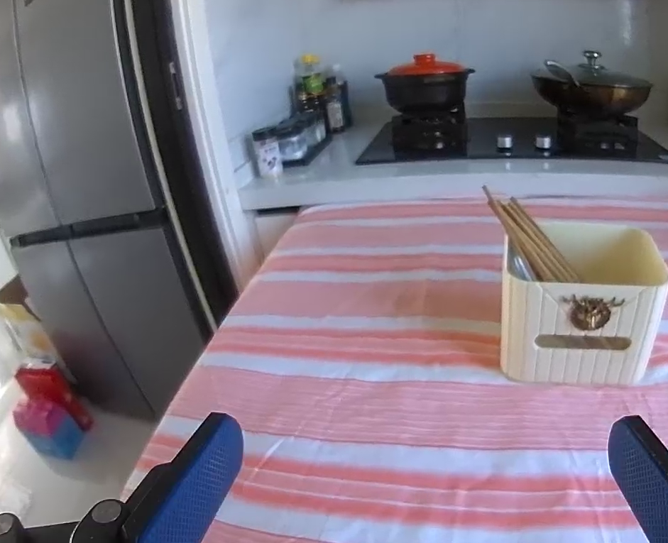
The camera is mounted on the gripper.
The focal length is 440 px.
**Question:** Estimate the distance from the camera to point column 654, row 99. Round it. Write numbers in words.
**Answer:** one hundred three centimetres

**Question:** closer to camera: point column 329, row 399 or point column 527, row 115?
**Answer:** point column 329, row 399

**Question:** Could you estimate how far point column 623, row 29 is from the camera? Round it. Write numbers in words.
**Answer:** ninety-seven centimetres

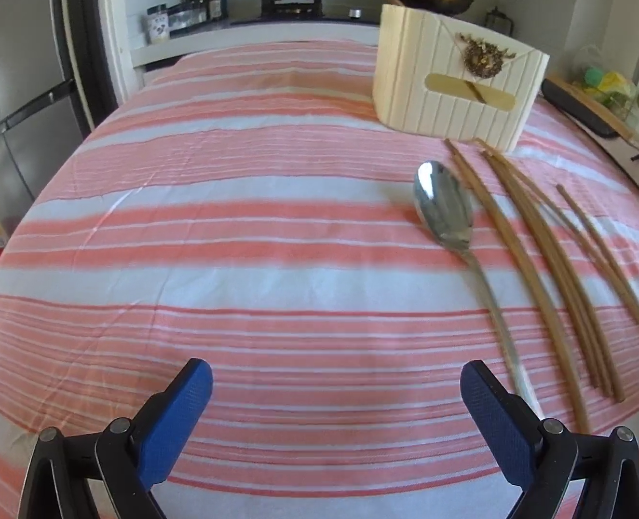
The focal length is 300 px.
**Question:** Estimate the distance from the camera to point column 451, row 346. Round it. Write numbers in words.
**Answer:** thirteen centimetres

**Question:** closer to camera: point column 484, row 454 or point column 457, row 48?
**Answer:** point column 484, row 454

**Question:** Could you estimate how far point column 197, row 136 is from the camera? Round it. Write numbers in words.
**Answer:** twenty-five centimetres

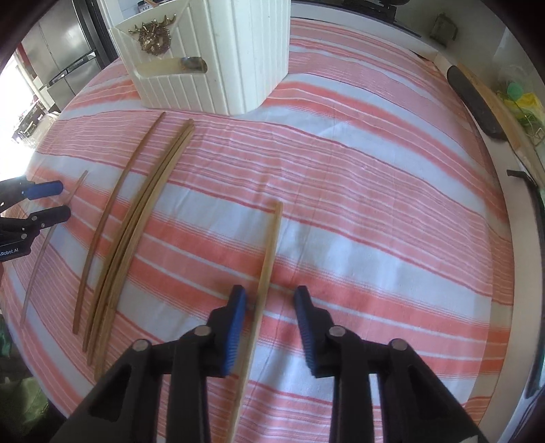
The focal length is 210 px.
**Question:** Estimate the distance from the camera to point column 101, row 303. Round it. Write numbers in words.
**Answer:** twelve centimetres

**Question:** closer to camera: point column 329, row 189 or point column 335, row 114?
**Answer:** point column 329, row 189

**Question:** Could you estimate how far point column 402, row 149 is from the camera? Round it. Write numbers in words.
**Answer:** sixteen centimetres

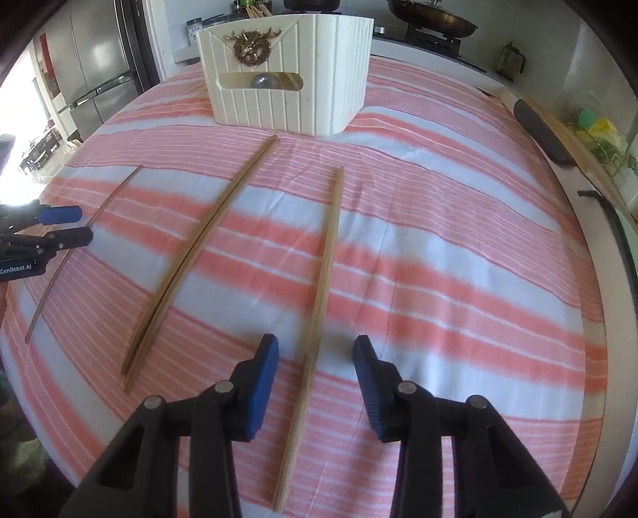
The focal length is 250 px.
**Question:** Estimate the distance from the camera to point column 204, row 331. Round it. Write numbers in words.
**Answer:** twelve centimetres

**Question:** closer to camera: point column 484, row 361 or point column 450, row 116?
**Answer:** point column 484, row 361

**Question:** Could you estimate how far point column 467, row 346 is from the camera? Round it. Write numbers in words.
**Answer:** twelve centimetres

